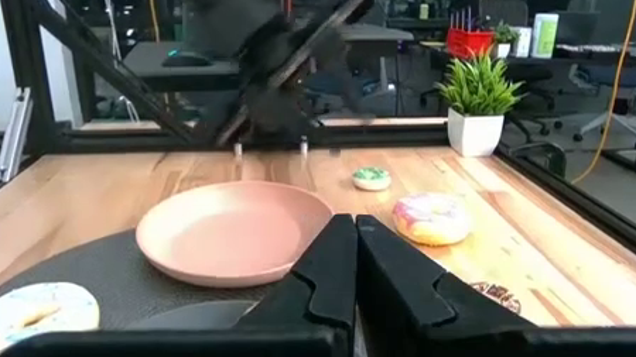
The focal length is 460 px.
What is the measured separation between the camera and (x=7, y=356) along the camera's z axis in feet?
0.115

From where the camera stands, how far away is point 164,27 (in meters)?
3.444

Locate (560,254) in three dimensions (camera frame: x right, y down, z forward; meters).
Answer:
(0.249, 0.078, 0.478)

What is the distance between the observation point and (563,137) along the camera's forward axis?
3260 mm

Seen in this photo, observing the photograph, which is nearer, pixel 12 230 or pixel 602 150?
pixel 12 230

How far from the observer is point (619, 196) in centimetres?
240.3

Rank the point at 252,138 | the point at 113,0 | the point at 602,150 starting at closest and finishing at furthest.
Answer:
the point at 252,138 → the point at 602,150 → the point at 113,0

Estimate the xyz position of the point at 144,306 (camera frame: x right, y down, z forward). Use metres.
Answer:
(-0.143, 0.105, 0.379)

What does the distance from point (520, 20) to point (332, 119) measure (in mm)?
2314

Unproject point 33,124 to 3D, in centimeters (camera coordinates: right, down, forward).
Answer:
(-44.4, -8.4, 69.9)

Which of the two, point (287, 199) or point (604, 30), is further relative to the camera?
point (604, 30)

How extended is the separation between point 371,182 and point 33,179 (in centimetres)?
46.9

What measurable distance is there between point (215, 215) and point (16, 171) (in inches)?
13.77

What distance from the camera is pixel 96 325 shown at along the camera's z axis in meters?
0.337

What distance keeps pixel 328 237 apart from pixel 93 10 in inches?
154.81

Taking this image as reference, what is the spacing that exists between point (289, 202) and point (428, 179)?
23.4 centimetres

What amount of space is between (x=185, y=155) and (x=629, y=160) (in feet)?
9.795

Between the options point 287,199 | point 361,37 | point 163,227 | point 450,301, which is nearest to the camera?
point 450,301

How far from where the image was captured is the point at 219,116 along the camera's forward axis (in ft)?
1.234

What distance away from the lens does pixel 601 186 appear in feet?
8.262

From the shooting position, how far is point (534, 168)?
67.8 cm

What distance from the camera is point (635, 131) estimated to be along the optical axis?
117.68 inches

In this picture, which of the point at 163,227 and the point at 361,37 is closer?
the point at 163,227
